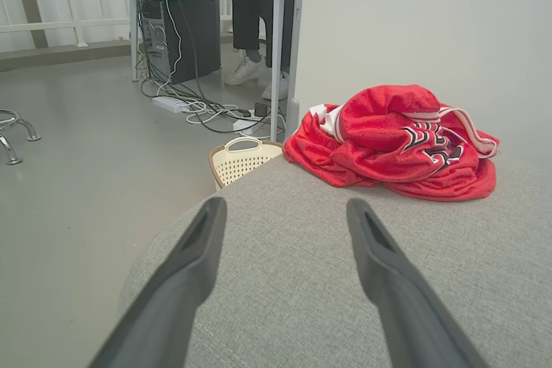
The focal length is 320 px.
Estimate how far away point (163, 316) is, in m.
0.07
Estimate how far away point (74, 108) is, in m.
1.65
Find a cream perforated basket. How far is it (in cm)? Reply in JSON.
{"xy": [233, 162], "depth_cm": 97.1}
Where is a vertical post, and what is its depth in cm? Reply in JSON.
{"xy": [275, 54], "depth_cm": 111.3}
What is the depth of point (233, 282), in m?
0.26
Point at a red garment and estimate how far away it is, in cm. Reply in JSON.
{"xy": [401, 141], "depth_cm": 31.8}
